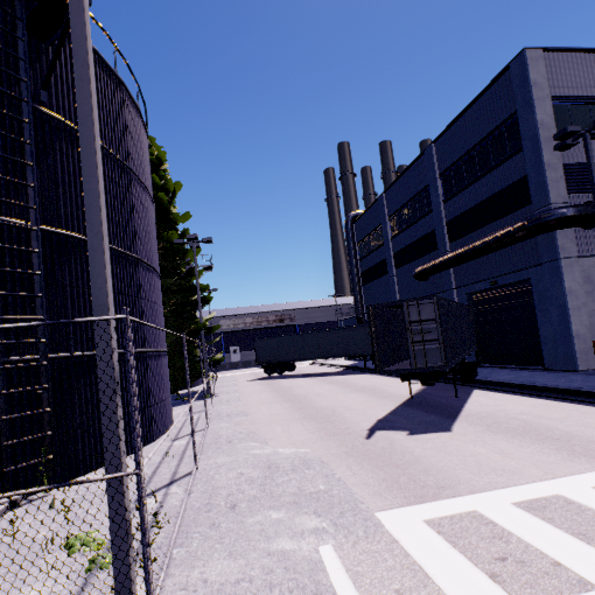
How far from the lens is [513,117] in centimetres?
1987

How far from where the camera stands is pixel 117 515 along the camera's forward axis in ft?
12.2

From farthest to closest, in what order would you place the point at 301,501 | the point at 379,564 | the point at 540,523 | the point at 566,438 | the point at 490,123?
the point at 490,123 > the point at 566,438 > the point at 301,501 > the point at 540,523 > the point at 379,564

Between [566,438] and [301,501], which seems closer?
[301,501]

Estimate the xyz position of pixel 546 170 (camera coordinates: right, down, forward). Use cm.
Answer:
(1128, -566, 1805)

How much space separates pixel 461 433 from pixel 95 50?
15198 millimetres

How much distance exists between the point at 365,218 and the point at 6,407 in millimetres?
35512

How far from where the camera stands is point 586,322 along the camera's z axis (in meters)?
17.3

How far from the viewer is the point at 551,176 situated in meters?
18.1

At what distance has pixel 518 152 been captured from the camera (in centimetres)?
1970

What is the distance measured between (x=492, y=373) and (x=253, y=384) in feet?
55.6

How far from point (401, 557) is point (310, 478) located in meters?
2.83

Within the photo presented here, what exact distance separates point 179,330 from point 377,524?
22.7 m

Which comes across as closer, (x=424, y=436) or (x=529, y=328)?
(x=424, y=436)

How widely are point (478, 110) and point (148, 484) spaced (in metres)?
24.5

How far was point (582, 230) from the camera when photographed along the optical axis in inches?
718

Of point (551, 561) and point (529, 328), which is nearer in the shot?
point (551, 561)

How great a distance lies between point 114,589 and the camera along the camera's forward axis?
3623 mm

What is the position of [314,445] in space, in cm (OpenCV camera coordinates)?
(43, 397, 975)

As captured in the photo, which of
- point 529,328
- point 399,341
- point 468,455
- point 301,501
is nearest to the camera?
point 301,501

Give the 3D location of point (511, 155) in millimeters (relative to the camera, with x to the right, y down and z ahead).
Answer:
(10830, -7109, 20148)

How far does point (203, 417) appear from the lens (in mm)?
15301

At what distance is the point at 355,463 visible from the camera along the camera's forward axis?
7.96 meters
